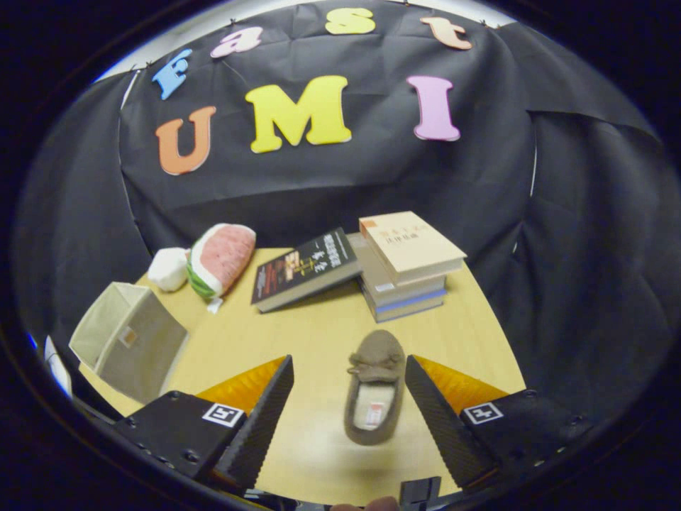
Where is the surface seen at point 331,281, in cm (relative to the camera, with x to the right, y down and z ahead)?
(-1.9, 6.2, 47.8)

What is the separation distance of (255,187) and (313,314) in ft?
1.876

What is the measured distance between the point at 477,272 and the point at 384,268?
2.235 ft

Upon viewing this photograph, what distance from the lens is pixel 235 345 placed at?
40.8 centimetres

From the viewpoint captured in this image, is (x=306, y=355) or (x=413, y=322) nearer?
(x=306, y=355)

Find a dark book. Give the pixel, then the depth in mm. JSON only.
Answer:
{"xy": [305, 269], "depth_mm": 506}

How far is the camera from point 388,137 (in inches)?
25.80

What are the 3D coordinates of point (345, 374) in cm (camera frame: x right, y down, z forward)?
(0.5, 22.8, 33.5)

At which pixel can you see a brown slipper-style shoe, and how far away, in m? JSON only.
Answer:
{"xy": [376, 389], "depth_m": 0.278}

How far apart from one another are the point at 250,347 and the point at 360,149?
0.724 metres

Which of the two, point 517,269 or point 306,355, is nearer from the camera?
point 306,355

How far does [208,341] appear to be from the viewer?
16.38 inches

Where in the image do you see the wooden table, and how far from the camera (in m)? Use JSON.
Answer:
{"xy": [314, 333], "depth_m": 0.433}

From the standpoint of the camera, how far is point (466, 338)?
0.365 m

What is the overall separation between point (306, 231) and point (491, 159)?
0.788m

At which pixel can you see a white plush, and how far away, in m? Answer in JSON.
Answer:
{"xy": [169, 269], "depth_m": 0.553}

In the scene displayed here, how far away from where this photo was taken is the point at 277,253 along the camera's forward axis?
75.4cm

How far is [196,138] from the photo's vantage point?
0.664m

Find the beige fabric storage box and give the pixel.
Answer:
(128, 340)

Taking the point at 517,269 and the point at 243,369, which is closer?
the point at 243,369

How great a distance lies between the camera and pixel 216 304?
53.2 cm

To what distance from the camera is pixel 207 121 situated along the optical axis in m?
0.630

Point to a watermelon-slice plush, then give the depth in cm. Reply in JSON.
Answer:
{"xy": [220, 260], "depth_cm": 55.5}
